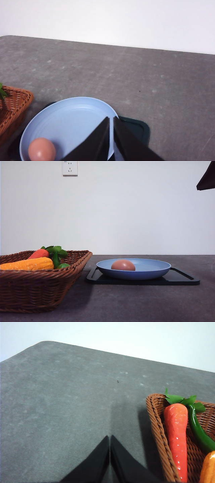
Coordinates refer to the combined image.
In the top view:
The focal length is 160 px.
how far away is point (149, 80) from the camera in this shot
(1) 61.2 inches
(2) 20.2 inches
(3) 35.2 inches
2
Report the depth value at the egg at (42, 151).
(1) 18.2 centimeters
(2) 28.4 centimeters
2
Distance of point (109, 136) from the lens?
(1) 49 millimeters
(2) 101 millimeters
2
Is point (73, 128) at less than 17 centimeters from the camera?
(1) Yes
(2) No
2
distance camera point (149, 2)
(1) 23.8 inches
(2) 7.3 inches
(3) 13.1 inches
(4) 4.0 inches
1
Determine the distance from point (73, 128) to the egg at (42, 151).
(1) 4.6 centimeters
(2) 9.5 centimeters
2
